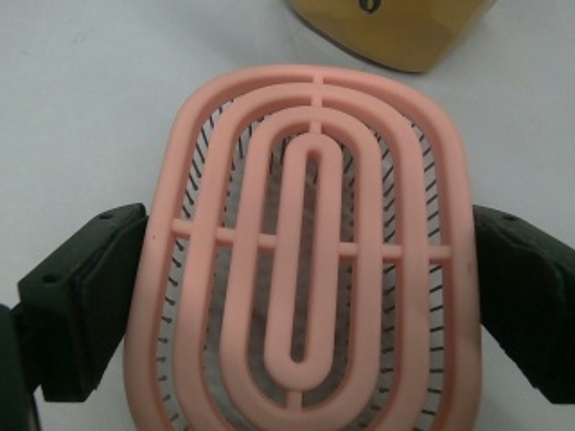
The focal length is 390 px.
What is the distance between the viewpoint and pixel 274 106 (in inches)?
3.69

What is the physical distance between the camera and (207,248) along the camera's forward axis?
3.02 inches

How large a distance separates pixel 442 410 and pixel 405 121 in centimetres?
5.9

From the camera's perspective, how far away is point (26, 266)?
12.0cm

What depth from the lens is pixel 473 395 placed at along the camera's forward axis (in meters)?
0.068

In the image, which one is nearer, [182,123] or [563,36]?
[182,123]

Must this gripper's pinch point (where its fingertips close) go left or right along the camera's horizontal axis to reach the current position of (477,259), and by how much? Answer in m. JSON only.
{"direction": "right", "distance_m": 0.035}

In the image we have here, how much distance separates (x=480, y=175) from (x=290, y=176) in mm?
83

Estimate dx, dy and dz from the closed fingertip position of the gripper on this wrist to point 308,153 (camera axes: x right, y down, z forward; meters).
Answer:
(0.001, -0.020, -0.025)

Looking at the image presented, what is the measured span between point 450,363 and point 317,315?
2.5 centimetres

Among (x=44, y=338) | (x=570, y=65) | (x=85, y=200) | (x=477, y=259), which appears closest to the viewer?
(x=44, y=338)

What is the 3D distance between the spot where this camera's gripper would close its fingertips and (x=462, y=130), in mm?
75

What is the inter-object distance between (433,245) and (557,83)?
11.4 cm

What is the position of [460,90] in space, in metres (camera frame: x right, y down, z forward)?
(0.064, -0.046, 0.147)

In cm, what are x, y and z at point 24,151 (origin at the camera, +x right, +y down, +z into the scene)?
(-9.4, -2.3, 13.4)

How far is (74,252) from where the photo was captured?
6.8 centimetres

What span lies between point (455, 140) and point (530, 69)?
0.303 feet

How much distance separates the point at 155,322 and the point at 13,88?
12.5 cm

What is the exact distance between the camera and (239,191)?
0.391 ft

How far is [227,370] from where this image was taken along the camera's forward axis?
0.228 ft

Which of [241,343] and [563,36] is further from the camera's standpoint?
[563,36]

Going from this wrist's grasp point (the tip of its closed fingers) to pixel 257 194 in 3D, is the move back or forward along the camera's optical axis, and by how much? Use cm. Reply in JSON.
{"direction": "back", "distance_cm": 3.1}

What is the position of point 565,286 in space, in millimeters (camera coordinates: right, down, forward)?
(44, 11, 64)

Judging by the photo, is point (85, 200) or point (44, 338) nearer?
point (44, 338)

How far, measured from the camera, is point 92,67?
0.147m

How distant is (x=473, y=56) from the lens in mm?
153

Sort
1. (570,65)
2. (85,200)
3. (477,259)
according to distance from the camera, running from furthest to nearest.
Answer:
1. (570,65)
2. (85,200)
3. (477,259)
